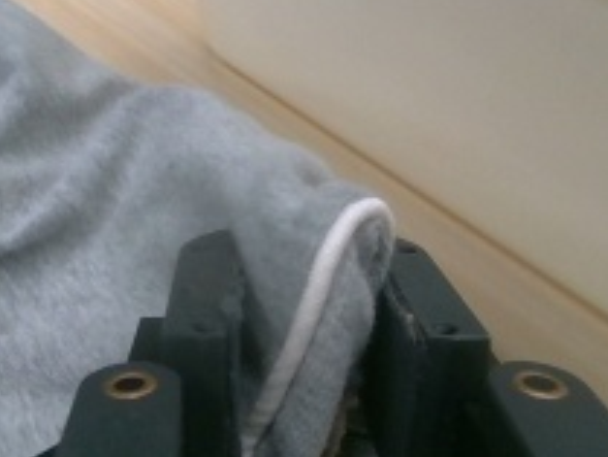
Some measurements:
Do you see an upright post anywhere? nope
Tell me the distance from the viewpoint to the tub wall seen at (554, 109). I need it in centimeters. Round it. Just the number. 15
